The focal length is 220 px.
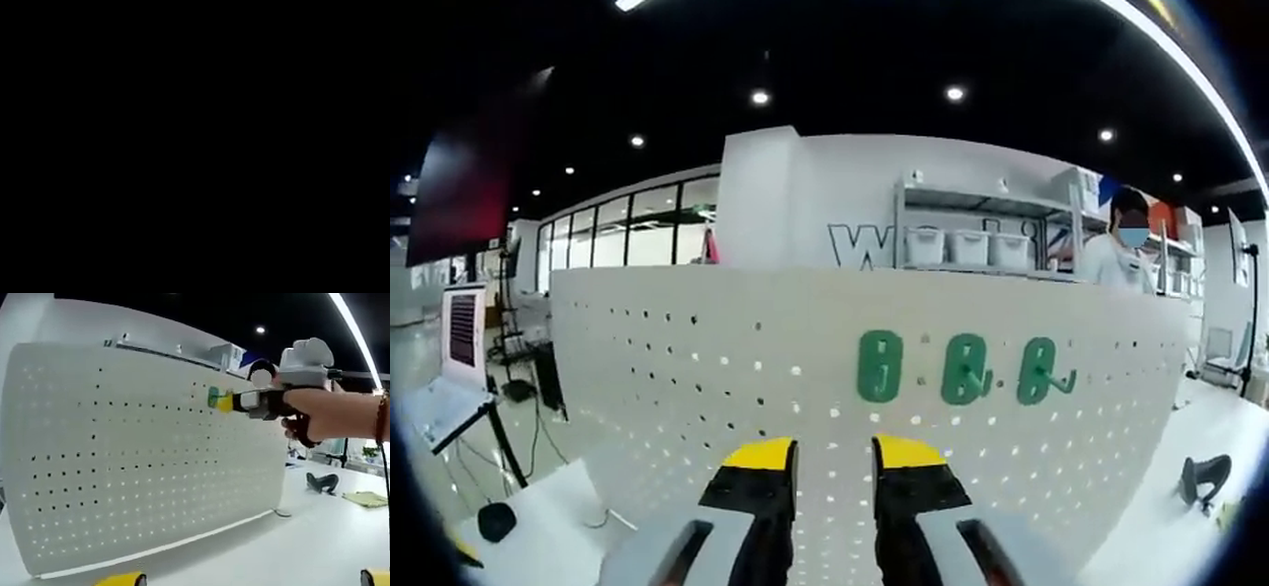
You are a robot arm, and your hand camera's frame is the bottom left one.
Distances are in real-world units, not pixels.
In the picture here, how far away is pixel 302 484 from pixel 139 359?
3.336 ft

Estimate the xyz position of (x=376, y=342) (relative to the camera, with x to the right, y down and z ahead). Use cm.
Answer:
(298.0, -193.5, 251.8)

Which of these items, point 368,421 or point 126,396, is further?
point 126,396

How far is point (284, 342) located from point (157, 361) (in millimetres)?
4213

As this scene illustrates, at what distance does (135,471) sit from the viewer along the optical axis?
363 mm

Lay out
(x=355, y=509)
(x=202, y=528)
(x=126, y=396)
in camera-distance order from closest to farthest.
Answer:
1. (x=126, y=396)
2. (x=202, y=528)
3. (x=355, y=509)

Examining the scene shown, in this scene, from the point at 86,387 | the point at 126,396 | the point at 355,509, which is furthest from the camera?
the point at 355,509

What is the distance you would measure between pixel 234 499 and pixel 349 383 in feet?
18.92

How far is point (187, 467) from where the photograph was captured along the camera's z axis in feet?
1.40

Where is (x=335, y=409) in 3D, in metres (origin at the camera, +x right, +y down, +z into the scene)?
(0.160, -0.042, 0.210)

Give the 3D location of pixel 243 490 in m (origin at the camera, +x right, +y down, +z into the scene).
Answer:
(0.124, 0.130, 0.532)

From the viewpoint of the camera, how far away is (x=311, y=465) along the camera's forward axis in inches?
67.00

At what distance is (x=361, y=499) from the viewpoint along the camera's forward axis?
28.73 inches

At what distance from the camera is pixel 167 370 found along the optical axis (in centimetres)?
37.5

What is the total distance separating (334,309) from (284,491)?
302.5cm

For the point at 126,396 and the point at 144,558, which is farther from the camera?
the point at 144,558

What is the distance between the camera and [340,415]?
20.4 cm

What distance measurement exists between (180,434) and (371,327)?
12.079 ft

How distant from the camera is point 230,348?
9.750 ft

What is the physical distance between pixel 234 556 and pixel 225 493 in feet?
0.50

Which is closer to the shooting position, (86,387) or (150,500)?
(86,387)

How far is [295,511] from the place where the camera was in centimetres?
63.3

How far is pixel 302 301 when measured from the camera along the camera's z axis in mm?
2380
